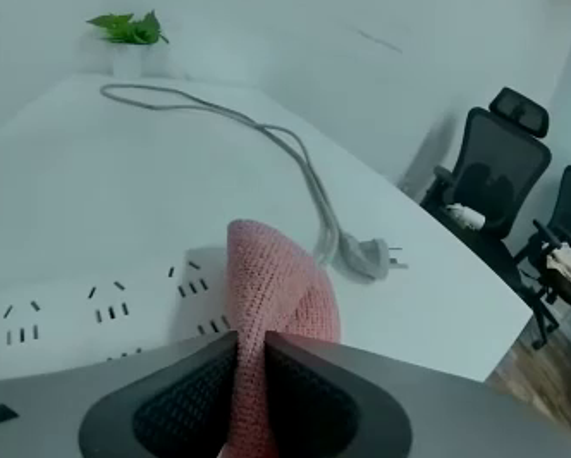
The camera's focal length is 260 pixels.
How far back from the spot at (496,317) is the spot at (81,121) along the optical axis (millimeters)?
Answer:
80 millimeters
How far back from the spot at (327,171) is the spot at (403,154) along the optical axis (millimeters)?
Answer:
1035 millimeters
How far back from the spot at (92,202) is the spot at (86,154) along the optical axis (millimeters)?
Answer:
53 millimeters
